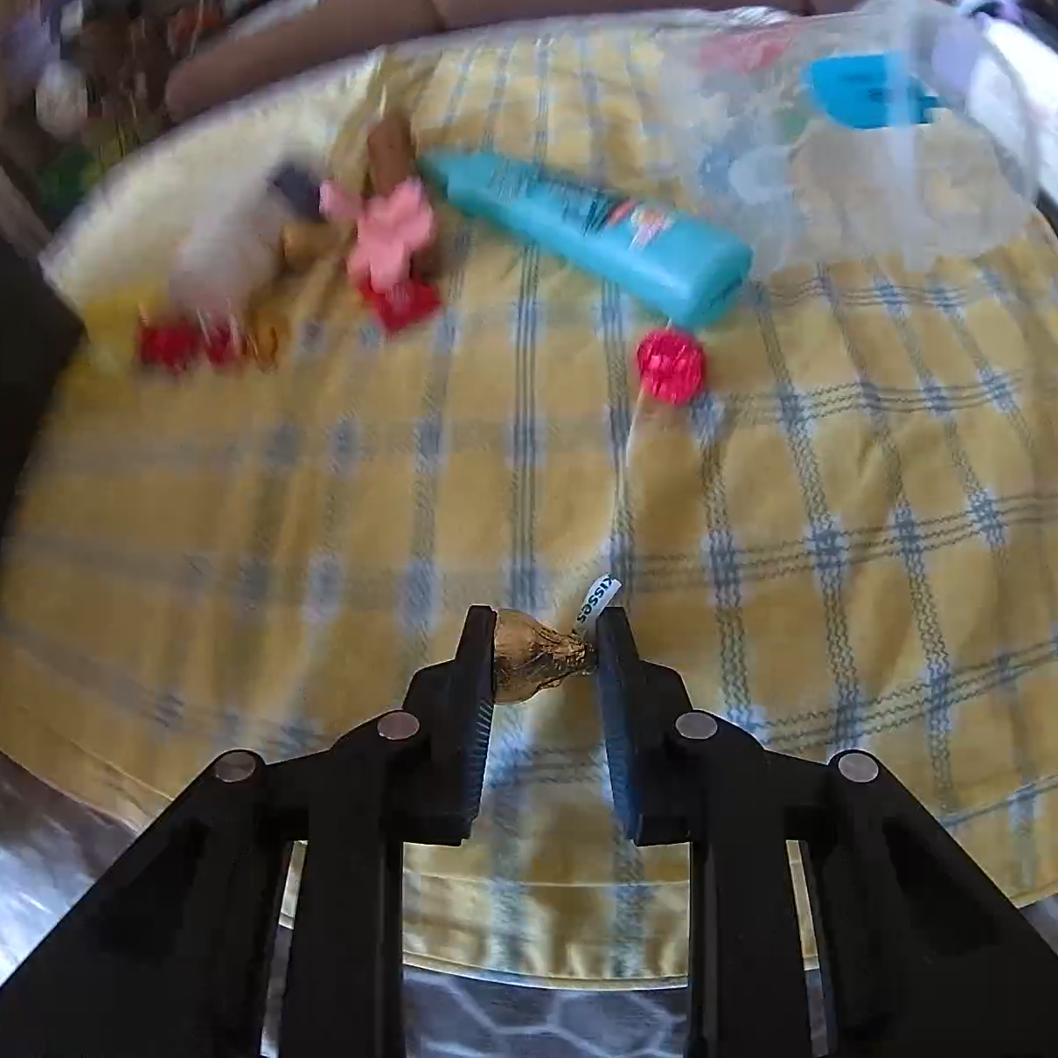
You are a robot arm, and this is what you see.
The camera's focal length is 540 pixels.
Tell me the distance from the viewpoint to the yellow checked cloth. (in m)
0.135 m.

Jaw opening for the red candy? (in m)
0.022 m.

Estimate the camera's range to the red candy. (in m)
0.156 m.

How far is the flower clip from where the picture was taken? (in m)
0.195 m.

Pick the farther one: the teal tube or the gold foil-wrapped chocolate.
The teal tube.

